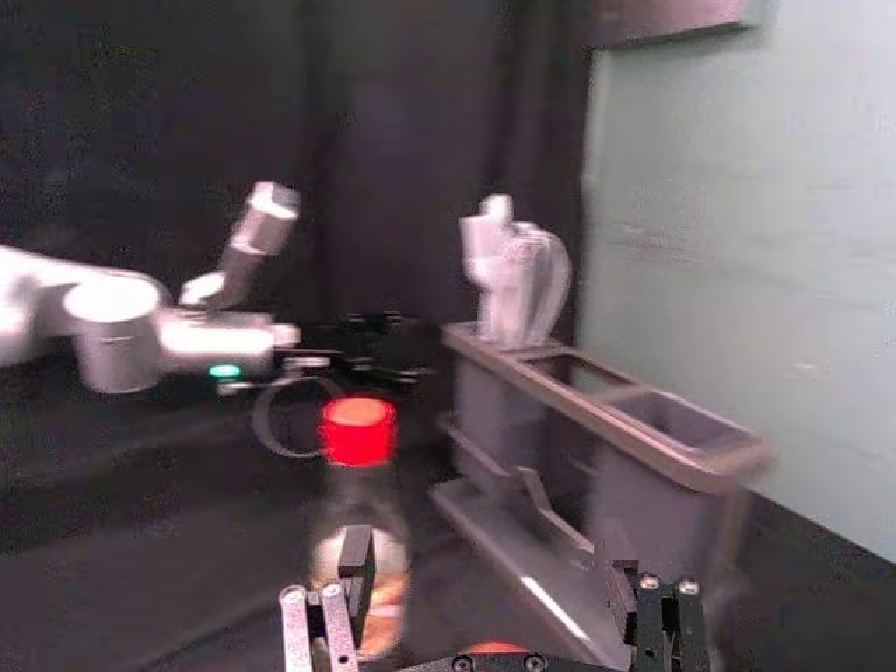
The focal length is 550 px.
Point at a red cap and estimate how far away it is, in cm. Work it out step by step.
Location: (359, 423)
Endpoints: (321, 431), (394, 431)
Size in pixels = 394 - 321 = 73 px
Real size ≈ 3.4 cm
Distance from the camera = focal length × real size / size in pixels = 550 × 3.4 / 73 = 25.6 cm
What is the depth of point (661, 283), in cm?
92.3
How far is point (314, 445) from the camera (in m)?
0.558
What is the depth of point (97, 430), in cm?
56.0
